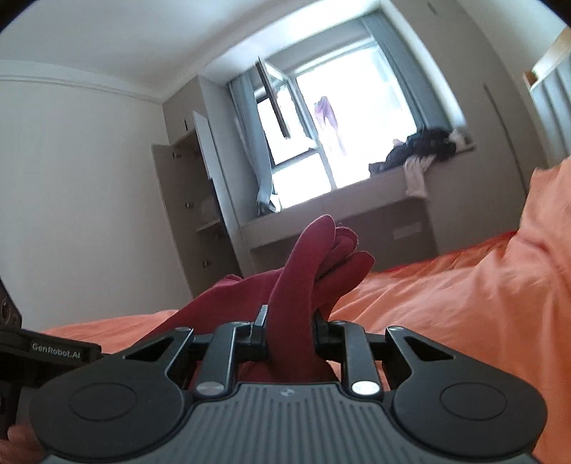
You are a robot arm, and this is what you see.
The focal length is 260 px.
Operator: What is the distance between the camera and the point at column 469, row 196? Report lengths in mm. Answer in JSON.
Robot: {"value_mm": 1376}
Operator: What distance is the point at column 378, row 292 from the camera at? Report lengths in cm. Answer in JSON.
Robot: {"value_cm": 57.4}
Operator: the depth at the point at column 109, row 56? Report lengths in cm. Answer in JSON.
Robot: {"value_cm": 143.5}
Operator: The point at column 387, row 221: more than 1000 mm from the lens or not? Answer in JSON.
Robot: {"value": true}
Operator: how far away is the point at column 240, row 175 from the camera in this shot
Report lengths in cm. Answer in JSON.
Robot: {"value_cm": 226.8}
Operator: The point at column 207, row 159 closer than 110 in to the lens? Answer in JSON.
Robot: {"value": true}
